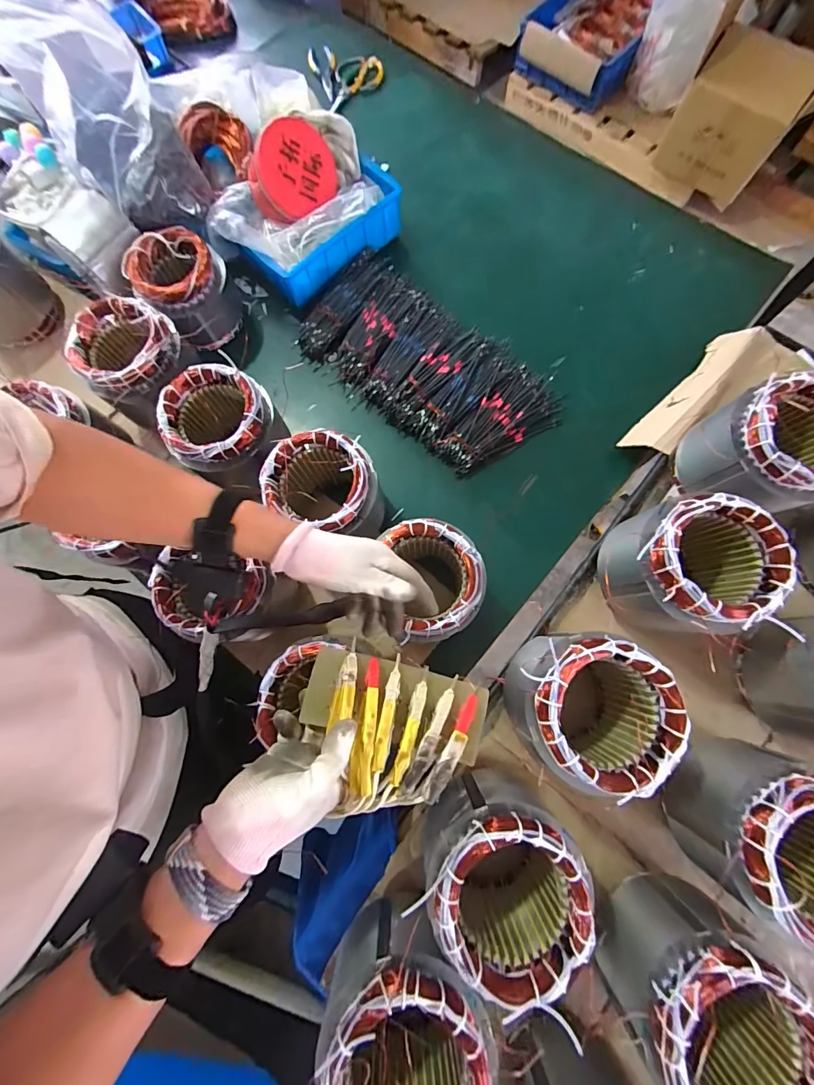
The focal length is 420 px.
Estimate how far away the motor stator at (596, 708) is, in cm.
45.4
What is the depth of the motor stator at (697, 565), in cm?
49.6
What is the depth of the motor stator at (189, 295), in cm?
70.5
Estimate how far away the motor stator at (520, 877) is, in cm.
44.0
